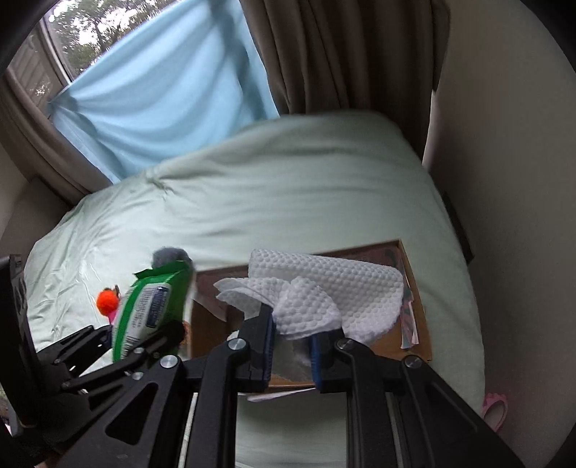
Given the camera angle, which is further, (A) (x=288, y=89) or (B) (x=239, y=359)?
(A) (x=288, y=89)

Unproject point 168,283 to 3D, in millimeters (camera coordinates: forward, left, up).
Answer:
(138, 85, -34)

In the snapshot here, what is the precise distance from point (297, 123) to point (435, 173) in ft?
1.67

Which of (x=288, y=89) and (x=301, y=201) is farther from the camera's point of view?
(x=288, y=89)

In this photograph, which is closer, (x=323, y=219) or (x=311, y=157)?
(x=323, y=219)

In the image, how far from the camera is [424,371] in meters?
0.05

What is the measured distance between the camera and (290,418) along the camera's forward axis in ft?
0.85

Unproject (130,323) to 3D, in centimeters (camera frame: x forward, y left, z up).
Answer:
(11.6, 11.0, -6.0)

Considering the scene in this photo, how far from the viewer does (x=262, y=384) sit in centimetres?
6.2

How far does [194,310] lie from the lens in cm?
29.9

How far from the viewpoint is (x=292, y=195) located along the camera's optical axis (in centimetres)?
49.6

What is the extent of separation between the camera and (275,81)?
0.56 m

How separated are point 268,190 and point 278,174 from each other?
0.06 meters

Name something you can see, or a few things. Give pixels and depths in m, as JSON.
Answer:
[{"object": "white textured cloth", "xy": [324, 288], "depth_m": 0.105}]

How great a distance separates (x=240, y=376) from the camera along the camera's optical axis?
0.06 meters

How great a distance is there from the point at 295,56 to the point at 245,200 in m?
0.44

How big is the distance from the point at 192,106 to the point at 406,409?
108.1 centimetres

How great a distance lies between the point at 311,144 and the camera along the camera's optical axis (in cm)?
55.3
